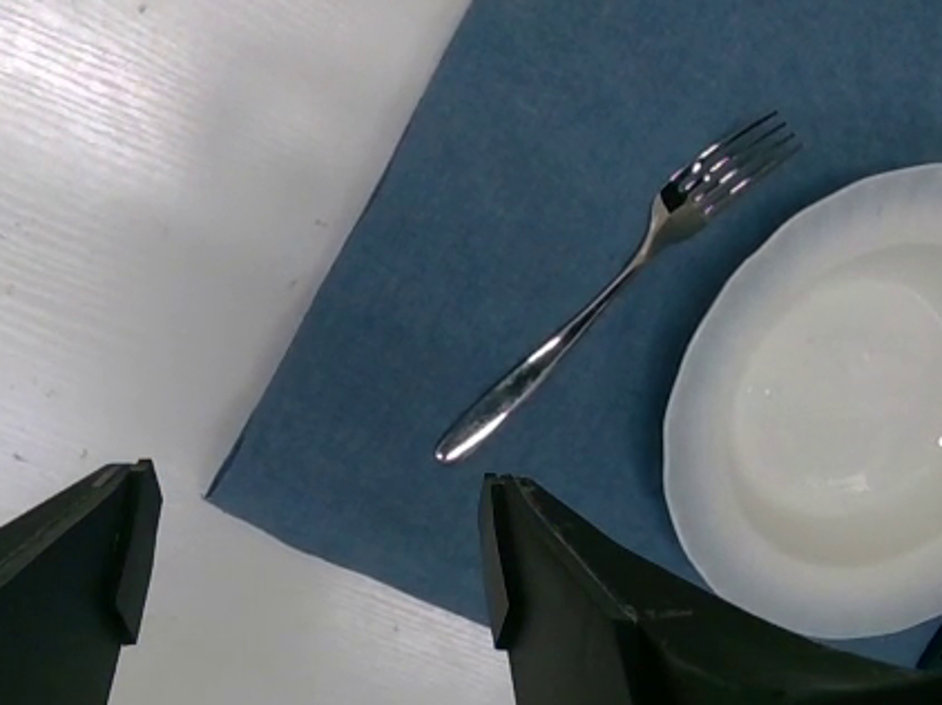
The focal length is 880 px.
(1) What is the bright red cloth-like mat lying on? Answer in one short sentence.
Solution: The mat is actually blue, and it lies on a whitish surface.
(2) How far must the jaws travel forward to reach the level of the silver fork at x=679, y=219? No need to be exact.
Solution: 20 cm from the fingertips.
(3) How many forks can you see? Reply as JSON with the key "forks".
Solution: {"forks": 1}
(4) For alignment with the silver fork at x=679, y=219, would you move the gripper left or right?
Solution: Hmm, right.
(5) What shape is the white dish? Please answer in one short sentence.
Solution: The dish is round.
